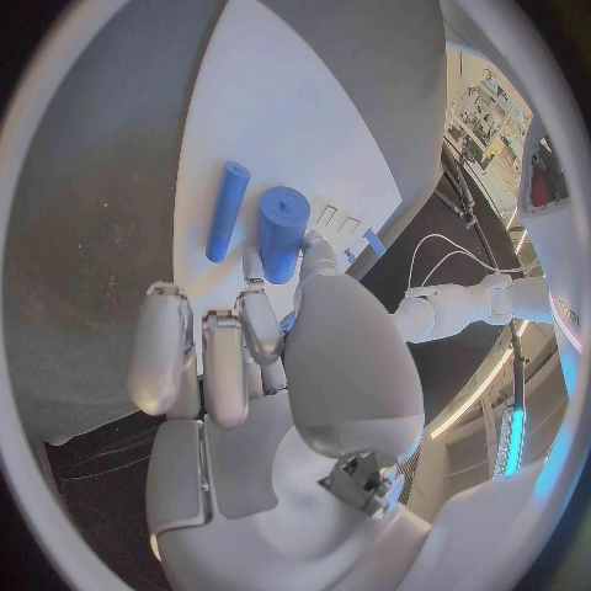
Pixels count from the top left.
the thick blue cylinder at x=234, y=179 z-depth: 72 millimeters
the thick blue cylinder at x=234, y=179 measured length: 50 millimeters
